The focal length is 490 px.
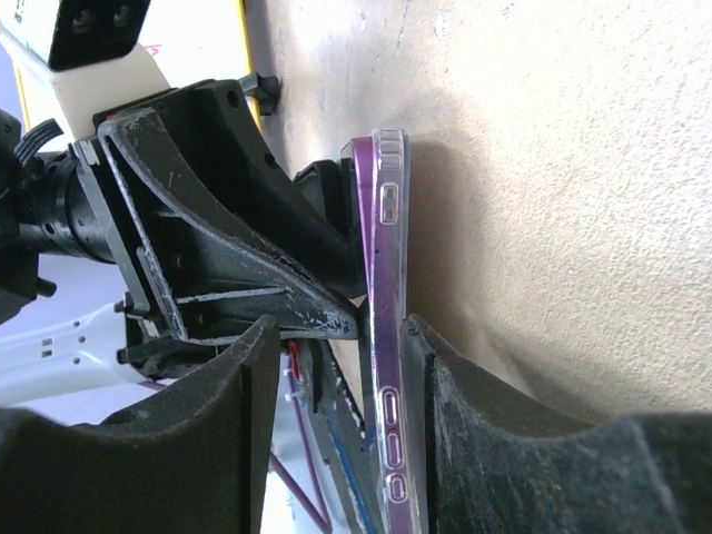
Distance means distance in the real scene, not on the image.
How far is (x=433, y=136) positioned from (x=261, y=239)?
0.255 ft

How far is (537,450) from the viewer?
45 mm

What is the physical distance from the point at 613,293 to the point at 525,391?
0.045 meters

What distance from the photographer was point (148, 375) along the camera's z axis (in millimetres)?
414

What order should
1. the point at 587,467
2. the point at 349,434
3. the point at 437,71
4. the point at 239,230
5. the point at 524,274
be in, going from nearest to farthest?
the point at 587,467 < the point at 524,274 < the point at 437,71 < the point at 239,230 < the point at 349,434

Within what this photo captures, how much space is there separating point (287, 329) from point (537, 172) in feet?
0.418

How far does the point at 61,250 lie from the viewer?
237 mm

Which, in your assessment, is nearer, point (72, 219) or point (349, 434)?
point (72, 219)

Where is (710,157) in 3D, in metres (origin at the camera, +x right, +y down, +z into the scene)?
(0.055, -0.017, 0.076)

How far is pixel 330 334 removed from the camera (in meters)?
0.202

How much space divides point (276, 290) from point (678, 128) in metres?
0.149

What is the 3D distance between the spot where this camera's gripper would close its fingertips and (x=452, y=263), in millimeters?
44

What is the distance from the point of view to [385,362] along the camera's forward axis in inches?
5.75

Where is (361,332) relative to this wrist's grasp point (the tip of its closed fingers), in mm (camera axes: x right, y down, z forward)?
(7, 9, 47)

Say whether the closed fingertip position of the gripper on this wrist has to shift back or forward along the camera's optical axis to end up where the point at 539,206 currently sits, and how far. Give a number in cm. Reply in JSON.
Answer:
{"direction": "back", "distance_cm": 3.3}

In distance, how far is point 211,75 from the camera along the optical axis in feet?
1.394

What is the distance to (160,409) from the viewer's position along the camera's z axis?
0.075 meters

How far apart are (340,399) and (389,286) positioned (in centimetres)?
22.4

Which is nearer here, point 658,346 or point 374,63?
point 658,346

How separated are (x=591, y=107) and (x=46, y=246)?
251 millimetres

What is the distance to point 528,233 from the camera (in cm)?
12.2

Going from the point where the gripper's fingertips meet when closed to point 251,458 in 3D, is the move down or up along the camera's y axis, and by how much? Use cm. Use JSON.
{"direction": "down", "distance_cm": 2.1}

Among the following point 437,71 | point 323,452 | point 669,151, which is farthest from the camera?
point 323,452

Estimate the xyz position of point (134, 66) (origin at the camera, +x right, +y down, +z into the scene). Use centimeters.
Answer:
(-9.5, -8.6, 20.5)

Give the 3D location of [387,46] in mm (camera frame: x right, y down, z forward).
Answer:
(12, -85, 188)

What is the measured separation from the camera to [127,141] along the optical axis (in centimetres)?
17.0
